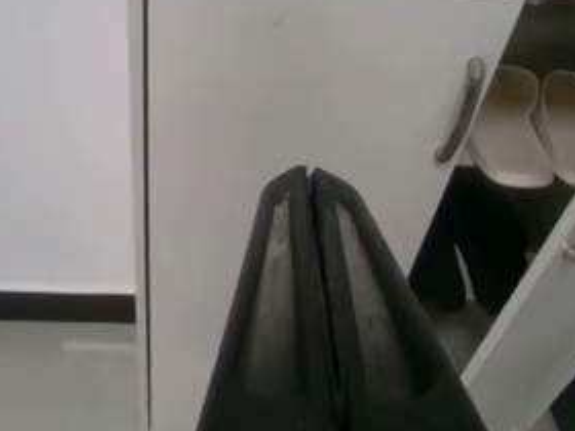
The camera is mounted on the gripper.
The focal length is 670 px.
Q1. Quick one: the spot at pixel [155, 128] or the spot at pixel [70, 319], which is farther out from the camera?
A1. spot at pixel [70, 319]

Q2. What is the depth value of the spot at pixel [3, 364], in centimeters?
A2. 97.7

Q3. In three-dimensional space, how far apart are the spot at pixel [561, 91] and the spot at pixel [70, 319], in centimeters?
A3. 76.5

Q4. how far away is the spot at pixel [23, 154] from the camera in this shot
Answer in centimeters.
A4. 81.5

Q5. For this photo, is the spot at pixel [448, 72] or the spot at pixel [514, 124] closer to the camera?
A5. spot at pixel [448, 72]

